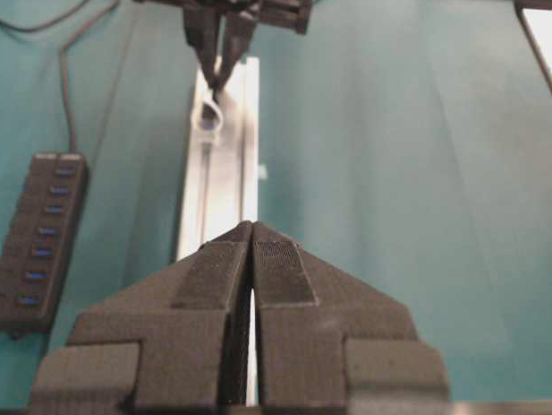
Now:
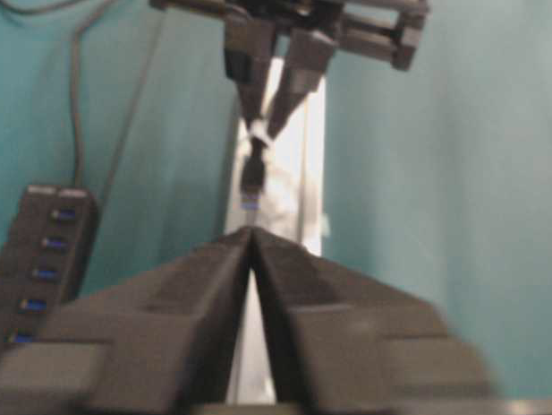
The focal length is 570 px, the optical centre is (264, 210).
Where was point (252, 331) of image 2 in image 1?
[208, 234]
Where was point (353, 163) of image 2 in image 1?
[283, 126]
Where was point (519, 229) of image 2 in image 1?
[409, 162]
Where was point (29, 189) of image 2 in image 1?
[37, 156]
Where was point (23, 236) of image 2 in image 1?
[35, 187]
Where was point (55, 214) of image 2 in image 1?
[58, 172]
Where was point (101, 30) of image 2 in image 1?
[83, 45]
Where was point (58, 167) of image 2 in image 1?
[57, 143]
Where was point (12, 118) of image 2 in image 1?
[18, 112]
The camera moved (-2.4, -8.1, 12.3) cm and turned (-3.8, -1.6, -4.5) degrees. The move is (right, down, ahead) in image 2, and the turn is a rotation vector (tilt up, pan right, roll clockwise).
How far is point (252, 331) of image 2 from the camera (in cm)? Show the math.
In image 1: (208, 234)
Lens distortion: small
Corrected for the turn = (208, 234) rotated by (3.8, 1.6, 4.5) degrees = (224, 192)
Parallax in y = 192 − 331 = -139 px
Pixels from centre = 192 − 210 = -18 px
Depth = (focal length × move down − pixels from centre × move ahead) / parallax = (570 × (-8.1) − (-18) × 12.3) / (-139) = (-4617 − (-221.4)) / (-139) = -4395.6 / (-139) = 31.6 cm
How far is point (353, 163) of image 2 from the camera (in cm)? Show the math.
In image 1: (283, 126)
Lens distortion: small
Corrected for the turn = (283, 126) rotated by (3.8, 1.6, 4.5) degrees = (307, 89)
Parallax in y = 89 − 163 = -74 px
Pixels from centre = 89 − 210 = -121 px
Depth = (focal length × move down − pixels from centre × move ahead) / parallax = (570 × (-8.1) − (-121) × 12.3) / (-74) = (-4617 − (-1488.3)) / (-74) = -3128.7 / (-74) = 42.3 cm
